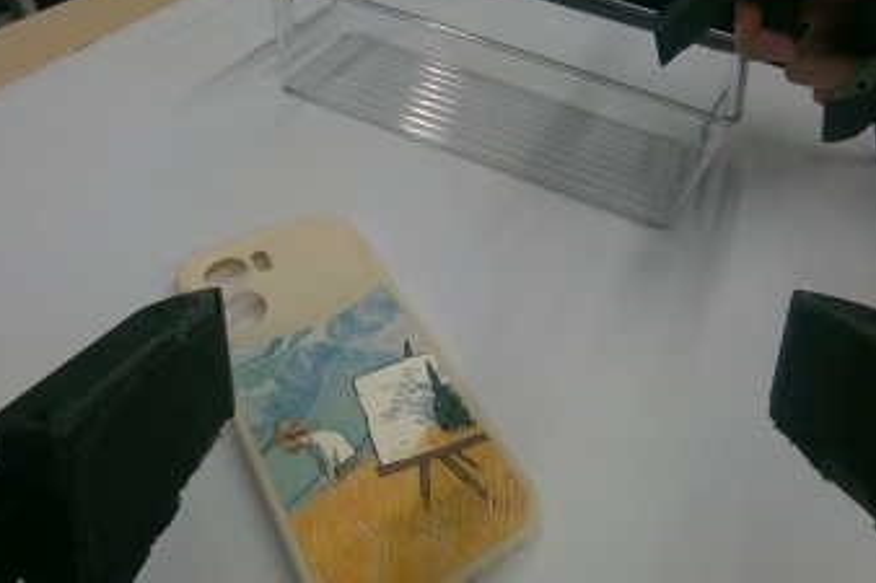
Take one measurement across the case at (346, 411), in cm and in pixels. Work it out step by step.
Physical size ≈ 8.1 cm
Opposite edges: (247, 454), (449, 367)
Apparent size = sqrt((449 - 247)^2 + (454 - 367)^2) = 220 px
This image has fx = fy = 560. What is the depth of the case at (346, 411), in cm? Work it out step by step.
Depth = focal length * physical size / apparent size = 560 * 8.1 / 220 = 20.6 cm
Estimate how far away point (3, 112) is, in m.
0.305
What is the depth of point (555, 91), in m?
0.392
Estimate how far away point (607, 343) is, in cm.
25.8
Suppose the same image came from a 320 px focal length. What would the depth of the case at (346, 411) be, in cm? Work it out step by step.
Depth = focal length * physical size / apparent size = 320 * 8.1 / 220 = 11.8 cm
